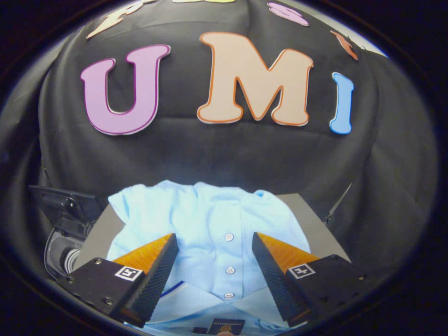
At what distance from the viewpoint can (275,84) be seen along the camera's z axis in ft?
1.043

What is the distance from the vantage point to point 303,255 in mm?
87

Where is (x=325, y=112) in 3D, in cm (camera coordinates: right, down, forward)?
(32.5, -21.0, 37.9)

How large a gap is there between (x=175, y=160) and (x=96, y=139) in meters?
0.281

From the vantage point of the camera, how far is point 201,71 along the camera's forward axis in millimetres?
287

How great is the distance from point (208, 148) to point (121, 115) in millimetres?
269

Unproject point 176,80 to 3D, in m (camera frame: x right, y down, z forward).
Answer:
(-0.109, -0.238, 0.291)

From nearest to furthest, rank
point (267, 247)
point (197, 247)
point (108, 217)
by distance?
point (267, 247), point (197, 247), point (108, 217)

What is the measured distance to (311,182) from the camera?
20.39 inches

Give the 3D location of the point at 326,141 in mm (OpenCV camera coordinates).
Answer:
(356, -108, 437)

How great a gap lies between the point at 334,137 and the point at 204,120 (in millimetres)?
447

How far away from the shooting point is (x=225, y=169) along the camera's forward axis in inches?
17.49

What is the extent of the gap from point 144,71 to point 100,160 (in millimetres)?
340

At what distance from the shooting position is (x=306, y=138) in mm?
420

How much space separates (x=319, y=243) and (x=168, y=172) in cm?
41.9

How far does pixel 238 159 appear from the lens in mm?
431

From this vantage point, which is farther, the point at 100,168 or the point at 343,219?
the point at 343,219

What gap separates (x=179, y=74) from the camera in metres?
0.284

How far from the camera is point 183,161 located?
41.8 centimetres

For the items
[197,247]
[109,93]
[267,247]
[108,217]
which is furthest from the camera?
[109,93]

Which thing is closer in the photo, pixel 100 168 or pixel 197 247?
pixel 197 247

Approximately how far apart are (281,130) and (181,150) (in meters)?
0.283

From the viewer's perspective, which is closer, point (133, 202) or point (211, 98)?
point (133, 202)
